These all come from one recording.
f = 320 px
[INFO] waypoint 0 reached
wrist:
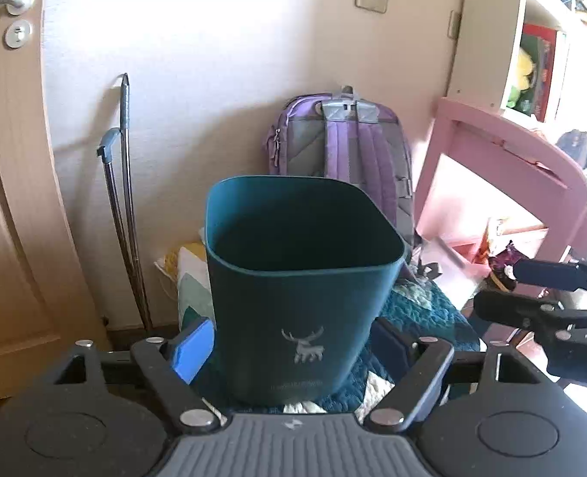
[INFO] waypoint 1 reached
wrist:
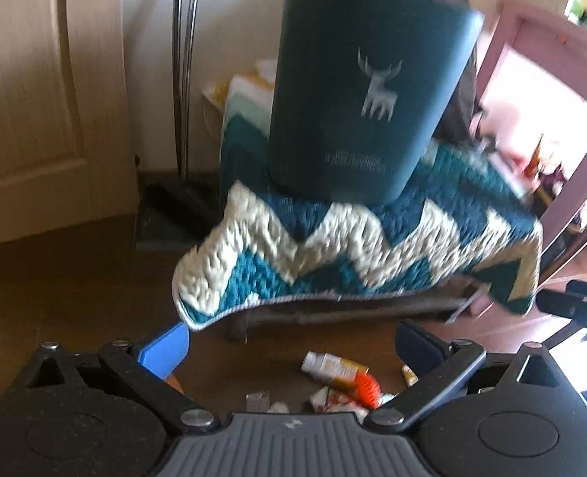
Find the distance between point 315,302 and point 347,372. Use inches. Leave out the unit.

6.4

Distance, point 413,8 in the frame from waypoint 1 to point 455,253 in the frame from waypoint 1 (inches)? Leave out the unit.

15.6

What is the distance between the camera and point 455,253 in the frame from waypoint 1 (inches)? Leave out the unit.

19.7

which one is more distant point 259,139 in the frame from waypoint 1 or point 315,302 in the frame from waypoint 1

point 315,302 in the frame from waypoint 1

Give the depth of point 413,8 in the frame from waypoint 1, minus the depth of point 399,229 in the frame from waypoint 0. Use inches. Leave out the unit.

-18.9

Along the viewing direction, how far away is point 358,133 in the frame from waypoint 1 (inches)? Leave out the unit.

13.4

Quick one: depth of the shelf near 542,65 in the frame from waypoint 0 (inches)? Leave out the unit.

22.4

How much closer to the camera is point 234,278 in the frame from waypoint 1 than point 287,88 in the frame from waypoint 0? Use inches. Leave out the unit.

8.9

